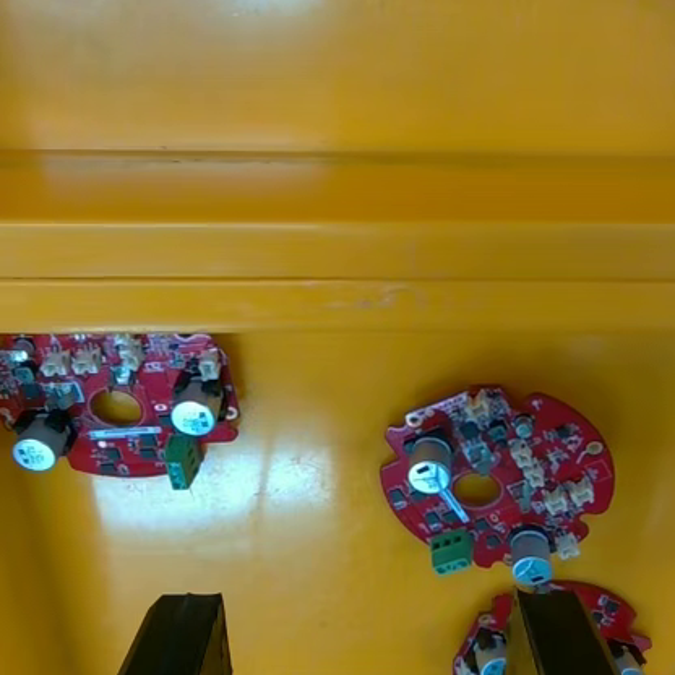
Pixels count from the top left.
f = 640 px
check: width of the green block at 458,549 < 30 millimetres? Yes
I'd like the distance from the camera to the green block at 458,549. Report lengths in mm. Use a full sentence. The depth at the green block at 458,549 is 263 millimetres.
